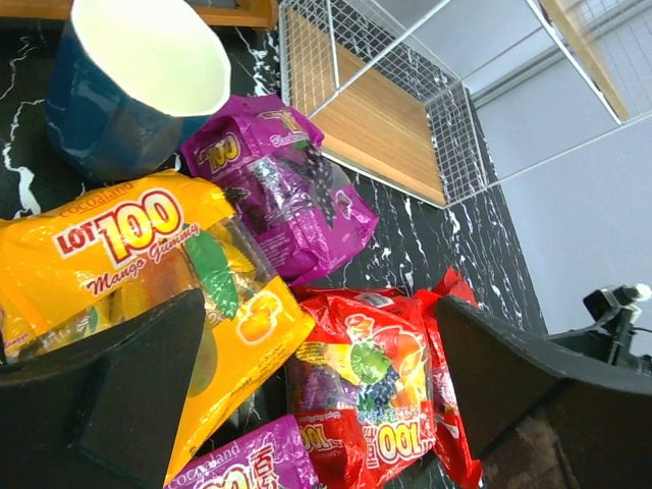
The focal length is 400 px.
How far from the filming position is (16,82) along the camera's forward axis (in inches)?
10.18

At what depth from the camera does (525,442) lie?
85 mm

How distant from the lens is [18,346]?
0.598 feet

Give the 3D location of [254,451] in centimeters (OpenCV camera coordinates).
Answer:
(-4.5, 12.6, 24.3)

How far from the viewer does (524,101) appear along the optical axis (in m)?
0.865

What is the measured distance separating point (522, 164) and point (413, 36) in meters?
0.365

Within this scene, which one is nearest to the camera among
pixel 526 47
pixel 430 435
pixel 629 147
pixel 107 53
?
pixel 107 53

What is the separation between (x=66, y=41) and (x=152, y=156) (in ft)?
0.225

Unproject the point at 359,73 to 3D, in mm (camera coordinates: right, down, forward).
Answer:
(28, -155, 351)

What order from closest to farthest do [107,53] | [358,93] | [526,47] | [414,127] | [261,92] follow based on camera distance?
[107,53] < [261,92] < [358,93] < [414,127] < [526,47]

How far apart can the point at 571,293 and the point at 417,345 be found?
0.592 metres

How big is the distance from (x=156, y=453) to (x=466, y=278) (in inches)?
21.94

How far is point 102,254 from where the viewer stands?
0.215 metres

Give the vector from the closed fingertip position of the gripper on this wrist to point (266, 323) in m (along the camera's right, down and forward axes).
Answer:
(-0.035, 0.026, 0.092)

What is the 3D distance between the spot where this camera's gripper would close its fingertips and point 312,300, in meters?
0.156

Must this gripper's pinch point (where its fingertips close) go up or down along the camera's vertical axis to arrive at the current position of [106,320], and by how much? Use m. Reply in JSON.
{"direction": "down", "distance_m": 0.019}

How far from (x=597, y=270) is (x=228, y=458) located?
0.795 meters

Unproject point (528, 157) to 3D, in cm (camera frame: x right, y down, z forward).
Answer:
(43.3, -19.6, 85.1)

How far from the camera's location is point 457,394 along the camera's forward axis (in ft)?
0.414

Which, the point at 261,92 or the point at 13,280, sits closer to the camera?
the point at 13,280

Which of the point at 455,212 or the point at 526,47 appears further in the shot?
the point at 526,47

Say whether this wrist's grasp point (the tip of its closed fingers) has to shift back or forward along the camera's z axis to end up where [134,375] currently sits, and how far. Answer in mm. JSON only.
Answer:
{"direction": "back", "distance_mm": 57}

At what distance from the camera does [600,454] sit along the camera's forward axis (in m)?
0.064

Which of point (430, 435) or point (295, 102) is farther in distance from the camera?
point (295, 102)

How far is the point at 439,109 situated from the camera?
740 mm

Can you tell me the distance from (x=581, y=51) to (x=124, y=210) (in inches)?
15.53

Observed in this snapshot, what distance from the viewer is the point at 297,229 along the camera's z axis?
29.7 cm
